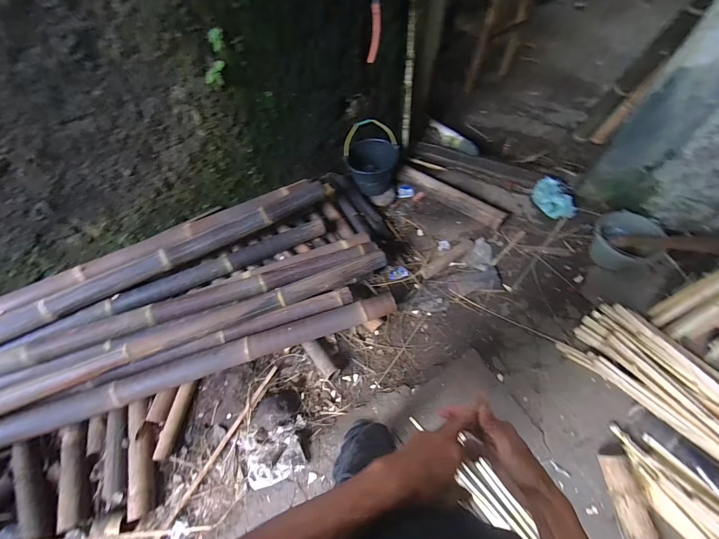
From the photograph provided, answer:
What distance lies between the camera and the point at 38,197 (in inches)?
44.32

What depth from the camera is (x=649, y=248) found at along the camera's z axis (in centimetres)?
125.2

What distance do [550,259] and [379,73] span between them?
1.136 m

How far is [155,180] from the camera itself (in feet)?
4.210

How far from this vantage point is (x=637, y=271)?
126.2cm

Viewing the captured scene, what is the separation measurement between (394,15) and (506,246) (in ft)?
3.504

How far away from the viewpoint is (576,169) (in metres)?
1.895

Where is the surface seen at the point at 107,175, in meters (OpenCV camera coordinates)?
(-0.949, -0.353, 1.186)

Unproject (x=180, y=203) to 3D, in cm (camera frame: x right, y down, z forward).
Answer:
(-82.5, -30.4, 144.8)

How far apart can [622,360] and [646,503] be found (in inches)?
16.74

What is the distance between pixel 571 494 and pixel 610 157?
1304 mm

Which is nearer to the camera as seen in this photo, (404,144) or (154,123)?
(154,123)

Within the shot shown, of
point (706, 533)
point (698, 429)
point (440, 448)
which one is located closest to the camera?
point (440, 448)

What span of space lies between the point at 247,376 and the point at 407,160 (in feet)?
4.423

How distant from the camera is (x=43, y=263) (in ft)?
4.342

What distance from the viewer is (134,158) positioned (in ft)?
3.898

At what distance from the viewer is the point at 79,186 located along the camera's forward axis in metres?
1.161

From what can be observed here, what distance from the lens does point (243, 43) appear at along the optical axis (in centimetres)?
106.4

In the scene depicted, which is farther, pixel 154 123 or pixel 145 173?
pixel 145 173

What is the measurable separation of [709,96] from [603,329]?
0.817 m

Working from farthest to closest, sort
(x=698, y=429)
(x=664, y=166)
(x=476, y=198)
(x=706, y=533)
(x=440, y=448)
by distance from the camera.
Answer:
(x=476, y=198) > (x=664, y=166) > (x=698, y=429) > (x=706, y=533) > (x=440, y=448)

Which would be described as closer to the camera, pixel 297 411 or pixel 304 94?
pixel 297 411

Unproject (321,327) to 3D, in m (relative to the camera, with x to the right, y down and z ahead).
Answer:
(-0.152, 0.228, 1.248)
